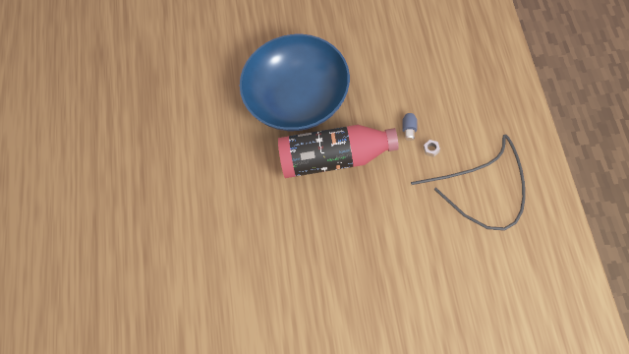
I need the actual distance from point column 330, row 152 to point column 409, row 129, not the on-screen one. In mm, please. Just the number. 120
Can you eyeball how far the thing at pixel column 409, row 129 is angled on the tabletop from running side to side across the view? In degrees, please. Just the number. 86
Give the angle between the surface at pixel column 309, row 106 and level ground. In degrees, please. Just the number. 1
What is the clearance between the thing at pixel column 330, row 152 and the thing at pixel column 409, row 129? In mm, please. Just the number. 13
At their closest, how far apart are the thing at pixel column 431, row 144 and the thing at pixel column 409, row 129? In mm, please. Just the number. 16
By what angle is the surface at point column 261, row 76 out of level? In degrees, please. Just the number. 39
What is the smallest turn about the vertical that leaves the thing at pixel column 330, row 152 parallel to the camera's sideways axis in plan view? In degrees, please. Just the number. 8
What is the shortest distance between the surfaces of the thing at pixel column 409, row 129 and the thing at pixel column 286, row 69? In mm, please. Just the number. 84
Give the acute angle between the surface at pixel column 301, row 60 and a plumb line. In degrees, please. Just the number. 57
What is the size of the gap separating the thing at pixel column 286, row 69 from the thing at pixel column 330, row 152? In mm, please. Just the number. 7
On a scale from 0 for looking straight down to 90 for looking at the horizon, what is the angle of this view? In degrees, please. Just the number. 24
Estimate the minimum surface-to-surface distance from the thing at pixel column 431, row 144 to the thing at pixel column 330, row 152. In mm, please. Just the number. 37
